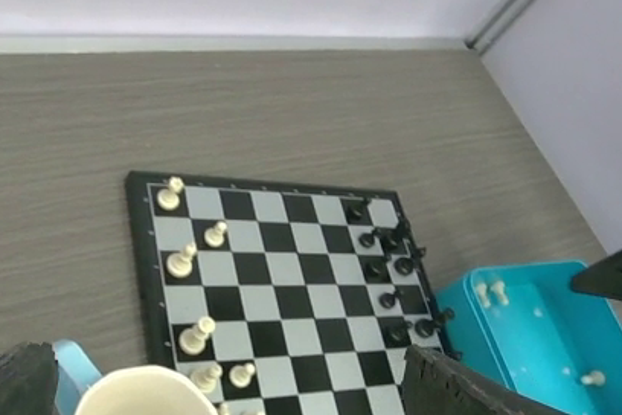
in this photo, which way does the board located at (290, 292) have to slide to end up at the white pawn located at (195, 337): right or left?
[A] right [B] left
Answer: B
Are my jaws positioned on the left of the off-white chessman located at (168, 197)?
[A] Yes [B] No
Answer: B
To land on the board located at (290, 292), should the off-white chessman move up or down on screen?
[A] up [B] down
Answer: B
